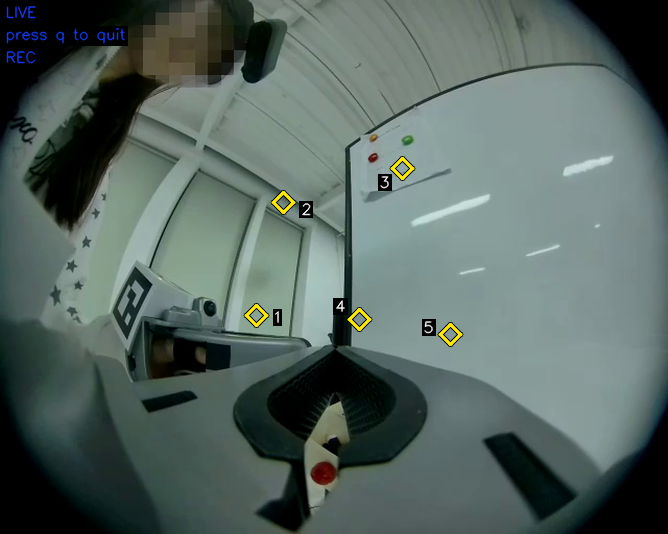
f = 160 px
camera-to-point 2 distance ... 6 ft
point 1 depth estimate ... 5 ft
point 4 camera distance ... 1 ft
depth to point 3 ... 1 ft
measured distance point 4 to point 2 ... 6 ft
